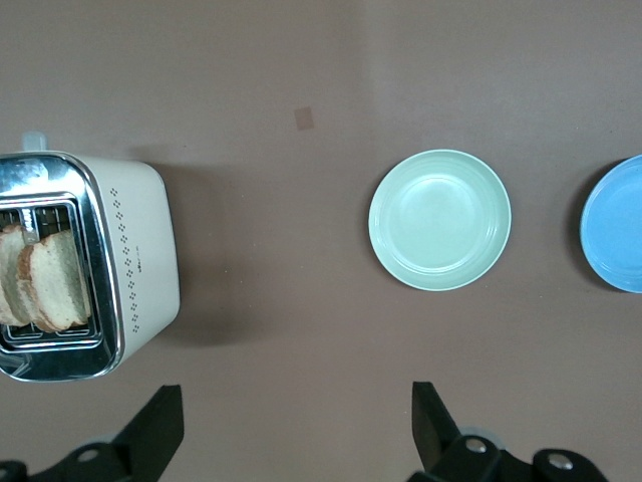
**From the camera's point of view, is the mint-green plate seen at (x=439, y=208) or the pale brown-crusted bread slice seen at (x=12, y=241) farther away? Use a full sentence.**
Checking the pale brown-crusted bread slice seen at (x=12, y=241) against the mint-green plate seen at (x=439, y=208), the farther from the camera turns out to be the mint-green plate.

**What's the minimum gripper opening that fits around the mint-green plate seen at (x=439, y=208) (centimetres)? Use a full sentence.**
The mint-green plate seen at (x=439, y=208) is approximately 20.1 centimetres in width.

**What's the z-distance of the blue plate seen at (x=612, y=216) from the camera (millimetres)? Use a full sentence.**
The distance from the camera to the blue plate seen at (x=612, y=216) is 553 millimetres.

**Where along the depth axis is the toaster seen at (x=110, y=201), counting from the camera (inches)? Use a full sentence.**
The depth of the toaster seen at (x=110, y=201) is 16.6 inches.

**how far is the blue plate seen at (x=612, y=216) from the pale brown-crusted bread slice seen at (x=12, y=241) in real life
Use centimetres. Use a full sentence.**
Taking depth into account, the pale brown-crusted bread slice seen at (x=12, y=241) and the blue plate seen at (x=612, y=216) are 74.8 centimetres apart.

